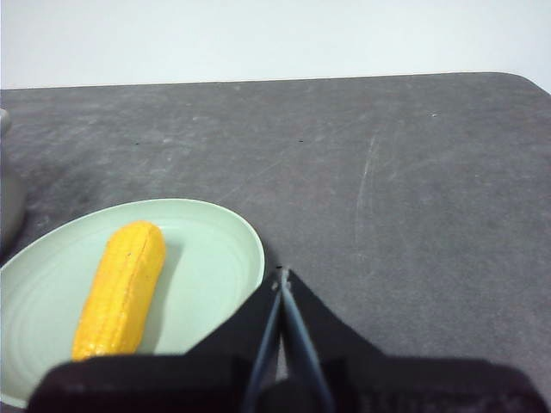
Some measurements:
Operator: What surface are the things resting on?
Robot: A dark grey tabletop
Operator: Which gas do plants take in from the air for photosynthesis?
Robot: Plants take in carbon dioxide for photosynthesis.
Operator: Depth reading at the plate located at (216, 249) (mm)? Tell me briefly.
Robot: Maybe 327 millimetres.
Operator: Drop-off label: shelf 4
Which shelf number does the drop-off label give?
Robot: The label gives shelf 4.
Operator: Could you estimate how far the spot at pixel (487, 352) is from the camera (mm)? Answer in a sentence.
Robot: The camera is 239 millimetres from the spot at pixel (487, 352).
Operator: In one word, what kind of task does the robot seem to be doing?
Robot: Manipulation
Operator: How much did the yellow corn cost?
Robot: I can't tell the price of the corn from a photo.
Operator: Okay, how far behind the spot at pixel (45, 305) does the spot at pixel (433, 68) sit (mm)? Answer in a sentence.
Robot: I'd say 432 millimetres.
